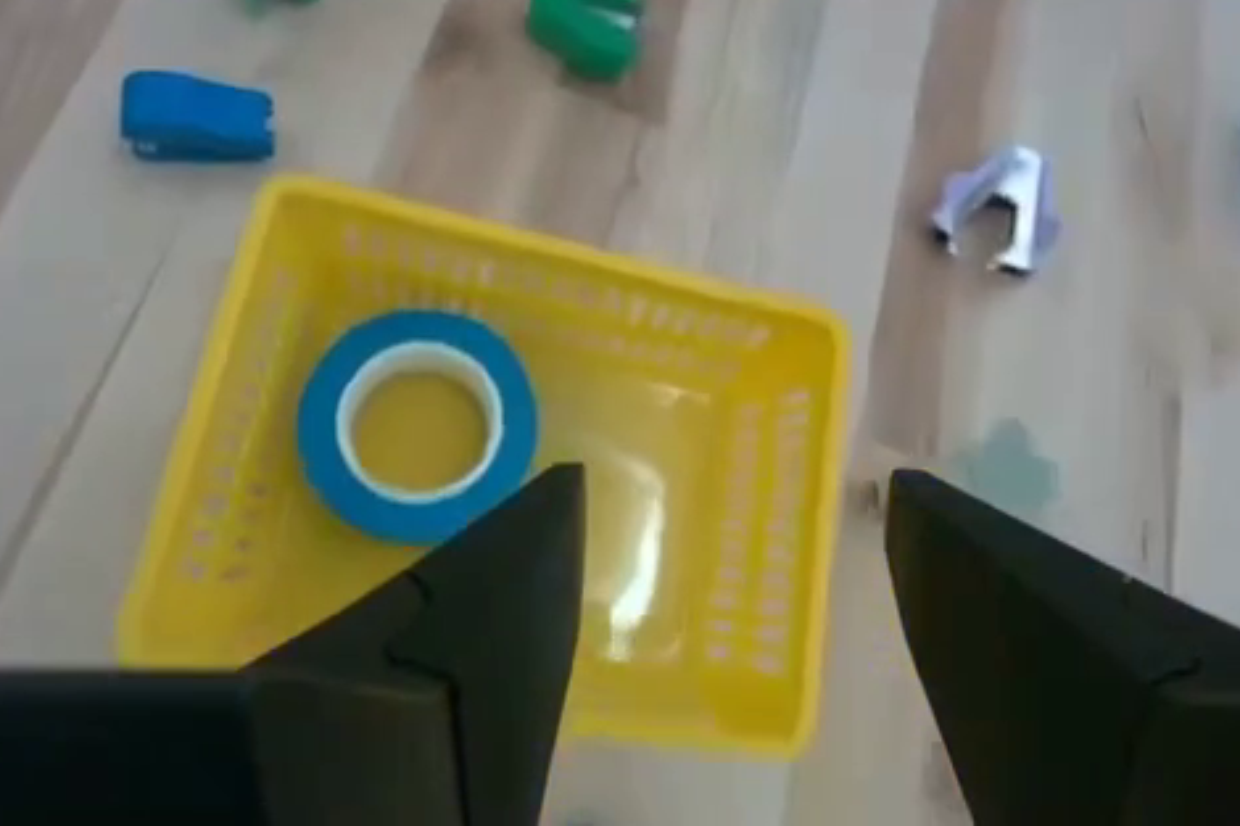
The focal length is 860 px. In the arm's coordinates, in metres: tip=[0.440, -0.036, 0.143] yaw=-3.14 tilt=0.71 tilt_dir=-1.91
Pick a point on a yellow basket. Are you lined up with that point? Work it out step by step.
Yellow basket: at (684, 365)
Where the gripper would land, going straight down: (550, 569)
Offset right in the image ≈ 0.035 m
Offset up in the image ≈ 0.060 m
Image right, in the arm's axes = (cos(yaw), sin(yaw)) = (cos(-3.14), sin(-3.14)) = (-1.000, -0.002)
Image up, in the arm's axes = (-sin(yaw), cos(yaw)) = (0.002, -1.000)
Move = offset right × image right + offset up × image up = 0.035 × (-1.000, -0.002) + 0.060 × (0.002, -1.000) = (-0.035, -0.060) m
New position = tip + move = (0.440, -0.036) + (-0.035, -0.060) = (0.405, -0.096) m
Length of the move = √((-0.035)² + (-0.060)²) = 0.069 m
Lined up (within 0.02 m)? 0.069 ≥ 0.02, so no
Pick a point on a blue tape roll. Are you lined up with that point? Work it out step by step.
Blue tape roll: at (407, 341)
Where the gripper would land, going straight down: (550, 569)
Offset right in the image ≈ -0.045 m
Offset up in the image ≈ 0.057 m
Image right, in the arm's axes = (cos(yaw), sin(yaw)) = (cos(-3.14), sin(-3.14)) = (-1.000, -0.002)
Image up, in the arm's axes = (-sin(yaw), cos(yaw)) = (0.002, -1.000)
Move = offset right × image right + offset up × image up = -0.045 × (-1.000, -0.002) + 0.057 × (0.002, -1.000) = (0.045, -0.057) m
New position = tip + move = (0.440, -0.036) + (0.045, -0.057) = (0.485, -0.093) m
Length of the move = √(0.045² + (-0.057)²) = 0.073 m
Lined up (within 0.02 m)? 0.073 ≥ 0.02, so no
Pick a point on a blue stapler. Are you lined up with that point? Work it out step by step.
Blue stapler: at (196, 122)
Where the gripper would land, going straight down: (550, 569)
Offset right in the image ≈ -0.108 m
Offset up in the image ≈ 0.118 m
Image right, in the arm's axes = (cos(yaw), sin(yaw)) = (cos(-3.14), sin(-3.14)) = (-1.000, -0.002)
Image up, in the arm's axes = (-sin(yaw), cos(yaw)) = (0.002, -1.000)
Move = offset right × image right + offset up × image up = -0.108 × (-1.000, -0.002) + 0.118 × (0.002, -1.000) = (0.108, -0.118) m
New position = tip + move = (0.440, -0.036) + (0.108, -0.118) = (0.548, -0.154) m
Length of the move = √(0.108² + (-0.118)²) = 0.160 m
Lined up (within 0.02 m)? 0.160 ≥ 0.02, so no
